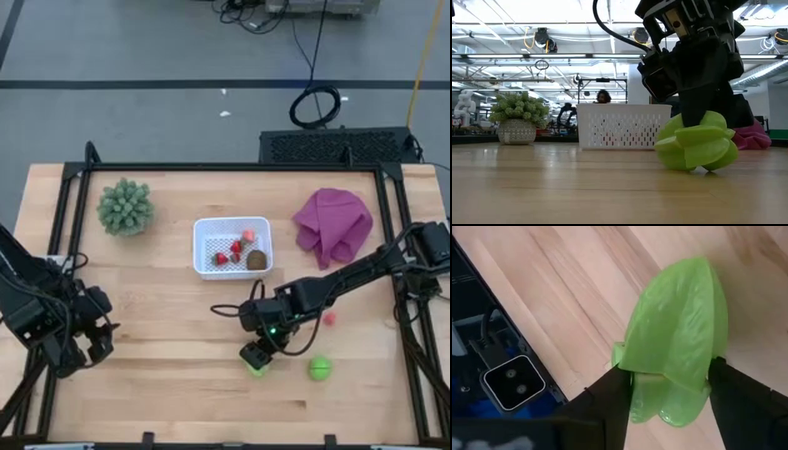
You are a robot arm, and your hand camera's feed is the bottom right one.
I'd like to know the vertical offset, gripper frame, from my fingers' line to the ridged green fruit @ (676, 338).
up by 19 mm
